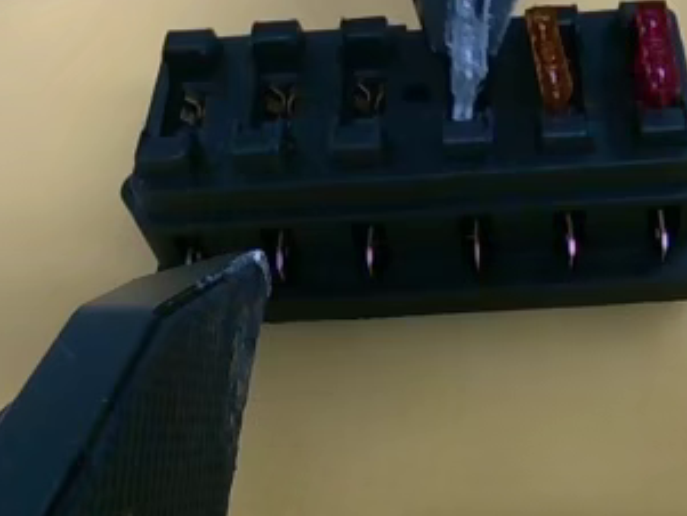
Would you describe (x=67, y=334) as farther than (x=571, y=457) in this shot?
No

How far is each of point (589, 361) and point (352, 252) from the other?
0.137 feet

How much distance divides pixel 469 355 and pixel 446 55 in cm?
4.8

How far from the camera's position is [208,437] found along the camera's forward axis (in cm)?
8.7

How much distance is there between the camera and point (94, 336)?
0.075 meters

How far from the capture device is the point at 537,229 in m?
0.141

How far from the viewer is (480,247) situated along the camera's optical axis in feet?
0.468

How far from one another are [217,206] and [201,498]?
6.8cm

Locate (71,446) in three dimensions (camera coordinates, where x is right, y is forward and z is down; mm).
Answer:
(-18, 65, 13)

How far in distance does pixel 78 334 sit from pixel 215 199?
0.228 ft

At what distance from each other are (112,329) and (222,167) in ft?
0.234

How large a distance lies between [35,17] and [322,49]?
0.089 metres

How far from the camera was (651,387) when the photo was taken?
132 millimetres

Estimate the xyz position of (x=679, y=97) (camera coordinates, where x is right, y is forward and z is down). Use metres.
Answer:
(0.050, 0.129, -0.024)

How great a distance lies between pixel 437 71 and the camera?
0.474ft

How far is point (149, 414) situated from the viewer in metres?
0.073

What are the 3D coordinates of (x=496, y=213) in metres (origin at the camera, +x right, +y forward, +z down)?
(0.023, 0.138, -0.007)

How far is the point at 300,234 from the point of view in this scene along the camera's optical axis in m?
0.147

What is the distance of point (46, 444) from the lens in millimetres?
65

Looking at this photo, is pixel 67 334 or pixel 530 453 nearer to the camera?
pixel 67 334
